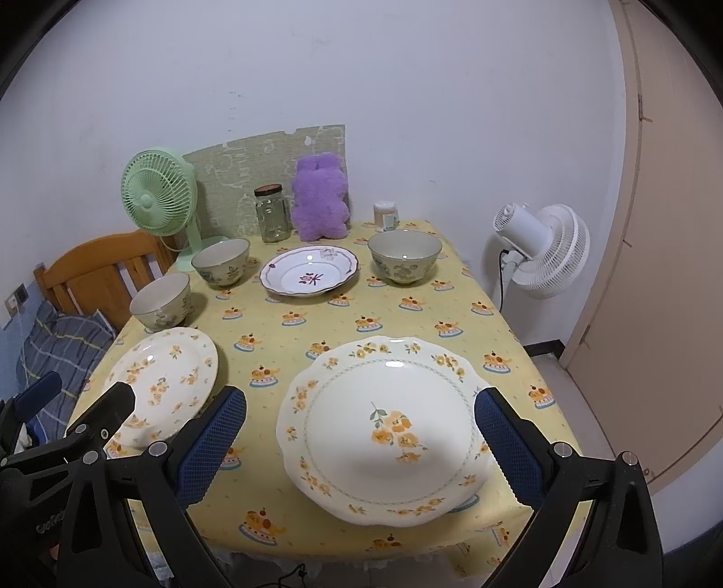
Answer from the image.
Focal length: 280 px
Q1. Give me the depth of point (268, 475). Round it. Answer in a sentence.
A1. I'd estimate 23 cm.

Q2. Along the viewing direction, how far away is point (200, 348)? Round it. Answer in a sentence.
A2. Its depth is about 33 cm.

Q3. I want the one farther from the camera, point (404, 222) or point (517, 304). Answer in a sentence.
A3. That would be point (517, 304).

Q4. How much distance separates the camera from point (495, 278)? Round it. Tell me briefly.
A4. Somewhere near 91 cm.

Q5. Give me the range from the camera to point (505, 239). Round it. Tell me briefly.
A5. Somewhere near 65 cm.

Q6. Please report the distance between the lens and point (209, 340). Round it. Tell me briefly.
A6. About 34 cm.

